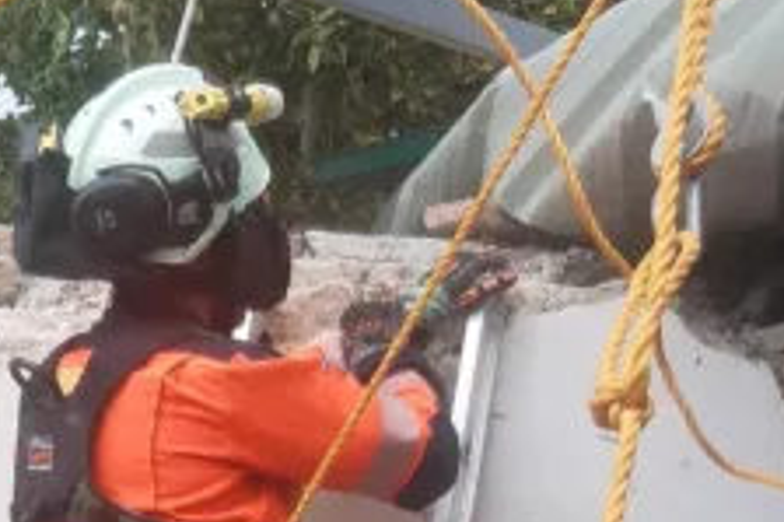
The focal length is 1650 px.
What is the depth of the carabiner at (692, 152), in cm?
211.9
